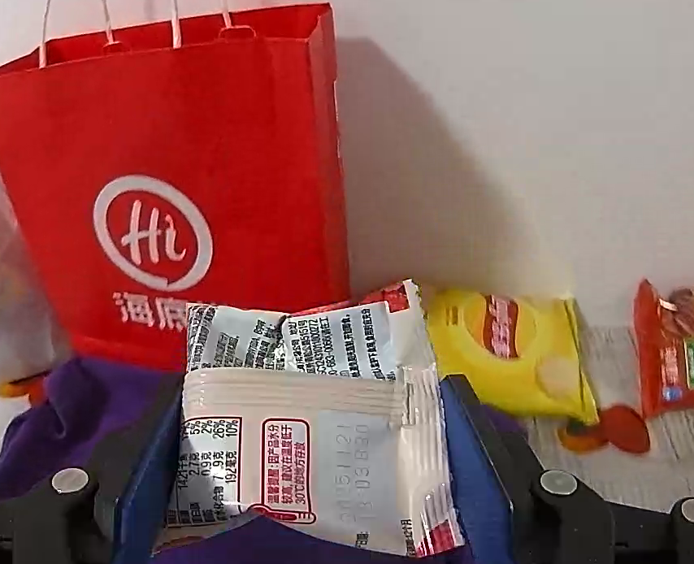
Please determine how far apart the spot at <606, 118> and the white pack seen at <313, 434> are.

13.3 inches

Please determine how far apart the spot at <555, 429> and the spot at <459, 555> are.

5.5 inches

Please determine how far apart the spot at <347, 440> and the spot at <248, 395> are.

0.9 inches

Please determine how far apart the spot at <626, 141> and the spot at <36, 49> are.

17.7 inches

